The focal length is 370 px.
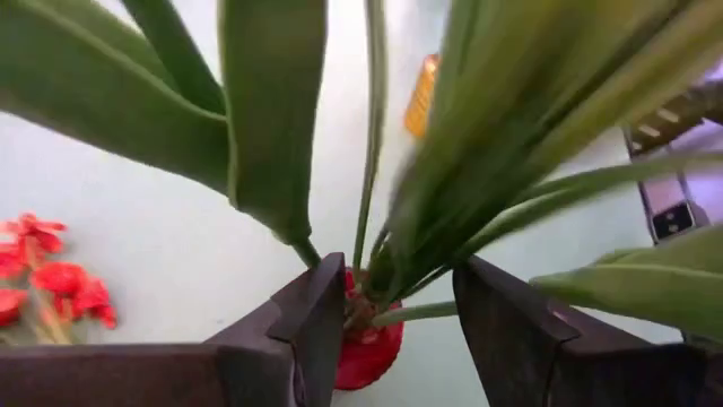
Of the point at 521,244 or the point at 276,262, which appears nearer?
the point at 276,262

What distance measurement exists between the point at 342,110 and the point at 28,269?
0.293m

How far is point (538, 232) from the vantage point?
0.393 metres

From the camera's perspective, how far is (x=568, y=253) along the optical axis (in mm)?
390

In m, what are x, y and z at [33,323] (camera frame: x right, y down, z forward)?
(-0.182, 0.064, 0.198)

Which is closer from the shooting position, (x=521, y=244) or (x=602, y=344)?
(x=602, y=344)

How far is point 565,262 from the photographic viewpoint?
0.381m

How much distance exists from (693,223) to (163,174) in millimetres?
540

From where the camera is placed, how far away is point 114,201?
266 millimetres

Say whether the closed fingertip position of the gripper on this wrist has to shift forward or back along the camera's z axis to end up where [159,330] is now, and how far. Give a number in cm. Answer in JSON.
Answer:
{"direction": "forward", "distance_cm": 12.2}

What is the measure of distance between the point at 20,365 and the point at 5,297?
0.726 ft

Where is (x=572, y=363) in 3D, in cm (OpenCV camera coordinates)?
(3.1, 2.3, 5.4)

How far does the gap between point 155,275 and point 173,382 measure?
0.248 m

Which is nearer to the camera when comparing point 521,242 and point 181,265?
point 181,265

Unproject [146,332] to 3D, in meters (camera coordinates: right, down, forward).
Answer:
(-0.138, 0.079, 0.228)

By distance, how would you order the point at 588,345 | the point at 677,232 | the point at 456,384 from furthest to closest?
the point at 677,232, the point at 456,384, the point at 588,345

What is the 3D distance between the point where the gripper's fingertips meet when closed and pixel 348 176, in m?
0.248

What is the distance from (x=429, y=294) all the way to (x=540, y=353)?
25.2 cm

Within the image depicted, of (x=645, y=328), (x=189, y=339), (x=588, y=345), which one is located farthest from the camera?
(x=645, y=328)

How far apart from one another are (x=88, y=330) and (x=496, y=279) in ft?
0.783

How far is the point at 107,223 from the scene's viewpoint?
10.09 inches

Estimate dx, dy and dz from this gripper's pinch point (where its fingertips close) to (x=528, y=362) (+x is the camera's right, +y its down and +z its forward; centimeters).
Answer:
(1.9, 0.9, -4.4)

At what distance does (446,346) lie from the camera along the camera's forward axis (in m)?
0.288

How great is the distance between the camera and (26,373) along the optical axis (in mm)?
36

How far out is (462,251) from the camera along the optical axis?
0.098 metres

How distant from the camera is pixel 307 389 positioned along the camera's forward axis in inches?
2.60

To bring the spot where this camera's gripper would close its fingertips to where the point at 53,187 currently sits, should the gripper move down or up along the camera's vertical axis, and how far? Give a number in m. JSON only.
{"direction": "up", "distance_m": 0.033}
